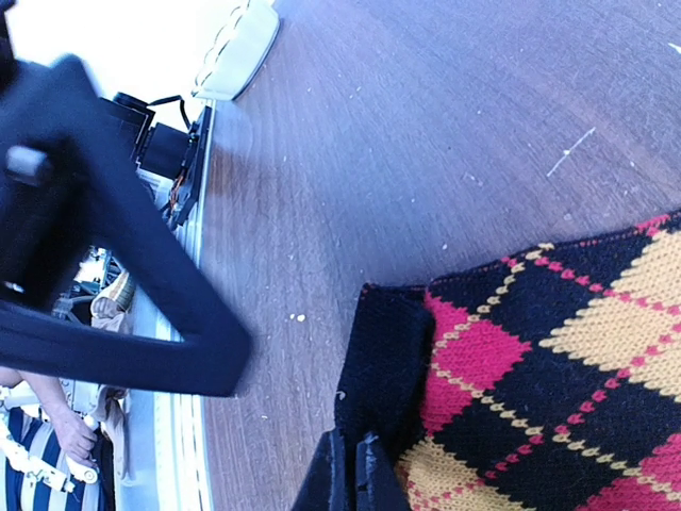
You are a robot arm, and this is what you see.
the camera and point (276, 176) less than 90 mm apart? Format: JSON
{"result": false}
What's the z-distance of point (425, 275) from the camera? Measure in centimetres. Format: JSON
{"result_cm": 10.3}
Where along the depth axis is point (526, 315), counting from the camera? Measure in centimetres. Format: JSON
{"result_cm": 6.9}
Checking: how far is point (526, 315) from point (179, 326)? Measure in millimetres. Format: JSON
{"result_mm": 74}
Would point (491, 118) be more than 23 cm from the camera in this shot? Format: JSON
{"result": false}
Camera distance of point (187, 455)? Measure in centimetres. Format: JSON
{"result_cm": 21.5}
